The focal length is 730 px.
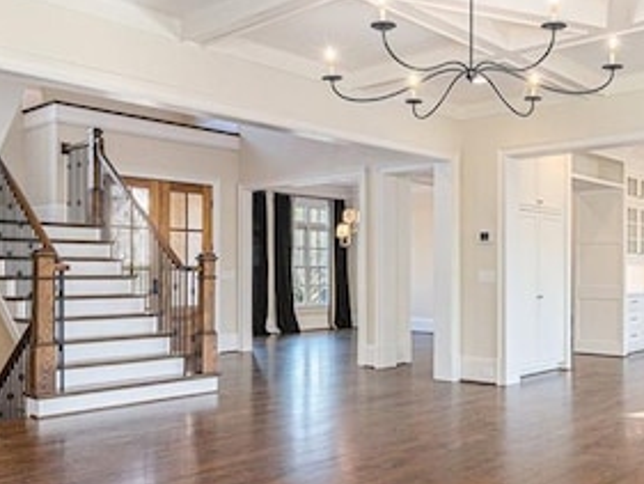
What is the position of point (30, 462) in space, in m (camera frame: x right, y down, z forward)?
(-1.70, 1.33, 4.69)

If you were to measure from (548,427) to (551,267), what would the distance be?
327 cm

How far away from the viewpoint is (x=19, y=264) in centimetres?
787

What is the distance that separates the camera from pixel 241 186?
36.5 ft

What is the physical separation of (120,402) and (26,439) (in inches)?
44.8

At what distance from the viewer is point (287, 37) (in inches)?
220

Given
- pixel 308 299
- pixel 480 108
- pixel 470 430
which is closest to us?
pixel 470 430

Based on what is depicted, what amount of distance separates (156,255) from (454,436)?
3.94m

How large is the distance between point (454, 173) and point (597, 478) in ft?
14.3

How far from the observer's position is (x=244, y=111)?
19.1ft

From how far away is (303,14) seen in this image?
5034 millimetres

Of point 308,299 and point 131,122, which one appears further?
point 308,299

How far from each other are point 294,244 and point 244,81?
785 centimetres

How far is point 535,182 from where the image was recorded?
7760 millimetres

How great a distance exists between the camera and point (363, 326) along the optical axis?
8719 millimetres

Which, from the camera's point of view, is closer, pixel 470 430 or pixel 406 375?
pixel 470 430

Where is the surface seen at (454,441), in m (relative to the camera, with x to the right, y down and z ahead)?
(0.90, 1.35, 4.77)

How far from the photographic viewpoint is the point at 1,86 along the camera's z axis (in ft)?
19.6

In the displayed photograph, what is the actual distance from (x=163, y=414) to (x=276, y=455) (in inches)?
67.9

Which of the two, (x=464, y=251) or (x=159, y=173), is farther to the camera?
(x=159, y=173)

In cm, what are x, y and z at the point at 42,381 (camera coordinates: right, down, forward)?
(-215, 112, 617)

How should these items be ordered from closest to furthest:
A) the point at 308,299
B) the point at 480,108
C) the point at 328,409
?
the point at 328,409
the point at 480,108
the point at 308,299

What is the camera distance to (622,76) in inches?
235
